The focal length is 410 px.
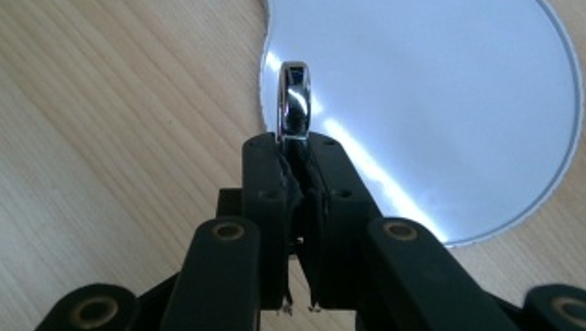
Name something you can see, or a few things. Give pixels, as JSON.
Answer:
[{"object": "small shiny metal ring", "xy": [293, 99]}]

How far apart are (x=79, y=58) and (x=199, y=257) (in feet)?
0.65

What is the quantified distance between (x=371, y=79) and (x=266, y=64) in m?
0.06

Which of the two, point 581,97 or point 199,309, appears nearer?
point 199,309

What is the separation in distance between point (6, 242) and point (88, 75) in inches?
3.93

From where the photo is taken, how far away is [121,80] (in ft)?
0.71

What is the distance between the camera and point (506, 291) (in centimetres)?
22.4

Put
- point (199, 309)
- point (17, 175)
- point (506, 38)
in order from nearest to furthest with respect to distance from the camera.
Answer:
point (199, 309), point (17, 175), point (506, 38)

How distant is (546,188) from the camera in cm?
21.8

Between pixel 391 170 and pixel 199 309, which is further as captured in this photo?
pixel 391 170

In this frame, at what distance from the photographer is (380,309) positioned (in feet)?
0.23

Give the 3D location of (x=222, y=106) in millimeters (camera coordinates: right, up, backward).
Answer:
(-39, 32, -219)

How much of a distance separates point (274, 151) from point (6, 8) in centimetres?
21.1

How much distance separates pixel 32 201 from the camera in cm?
20.6

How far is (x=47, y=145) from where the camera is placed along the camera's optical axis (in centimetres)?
20.9

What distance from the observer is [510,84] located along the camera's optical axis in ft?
0.73

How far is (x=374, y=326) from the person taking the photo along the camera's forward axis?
7.3 cm

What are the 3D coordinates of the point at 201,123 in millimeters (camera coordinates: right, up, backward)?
(-50, 23, -218)
